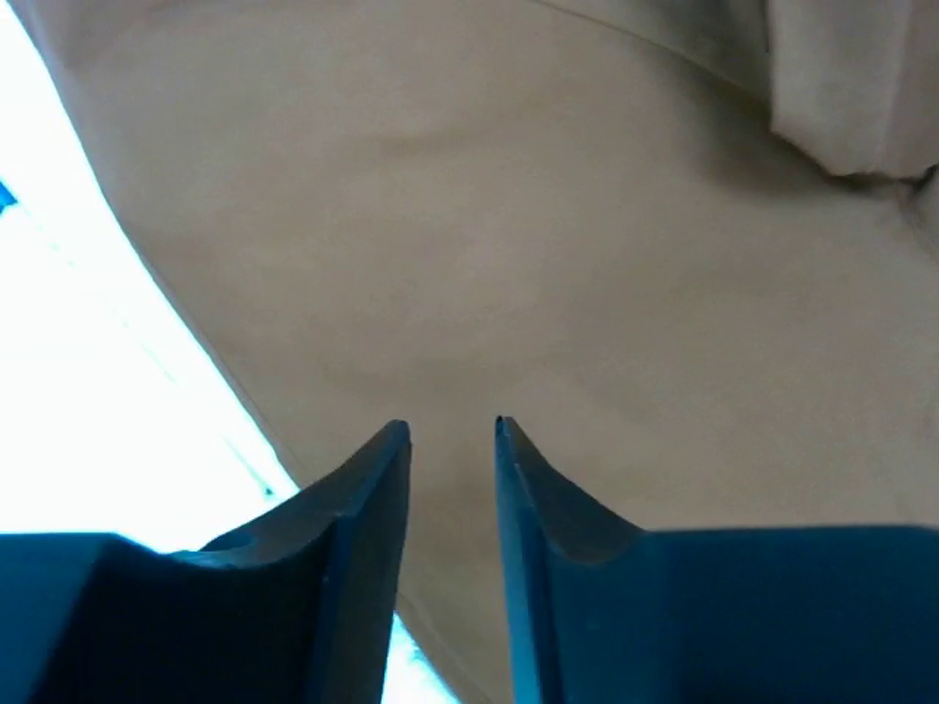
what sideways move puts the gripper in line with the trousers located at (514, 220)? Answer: Right 0.023 meters
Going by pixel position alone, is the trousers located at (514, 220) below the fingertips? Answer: No
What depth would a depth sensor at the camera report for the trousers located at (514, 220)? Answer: 0.239 meters
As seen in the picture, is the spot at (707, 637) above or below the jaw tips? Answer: Below
